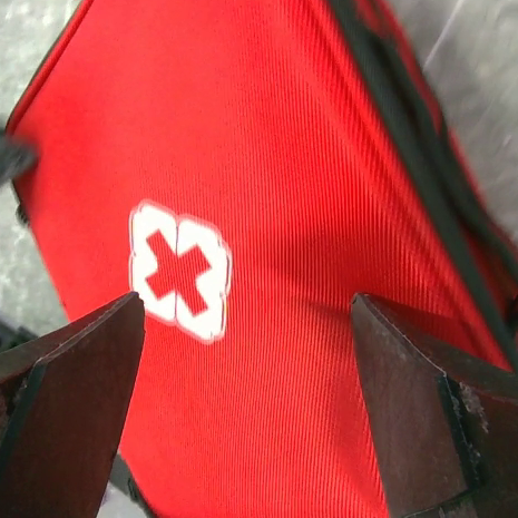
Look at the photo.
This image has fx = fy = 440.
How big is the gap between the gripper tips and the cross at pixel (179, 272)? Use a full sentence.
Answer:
The gap from the gripper tips to the cross at pixel (179, 272) is around 2in.
